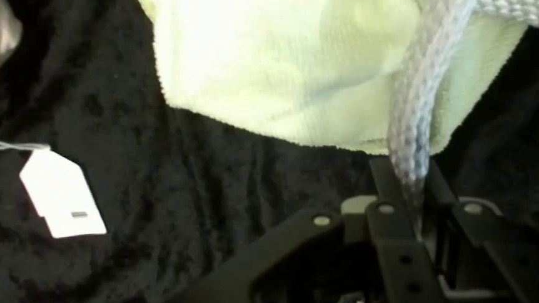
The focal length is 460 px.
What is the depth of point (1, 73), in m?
0.221
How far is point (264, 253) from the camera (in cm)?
11.5
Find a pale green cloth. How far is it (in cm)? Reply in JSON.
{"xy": [284, 27], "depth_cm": 15.6}
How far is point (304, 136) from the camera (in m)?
0.188
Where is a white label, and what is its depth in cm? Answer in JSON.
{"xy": [53, 178], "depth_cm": 23.9}
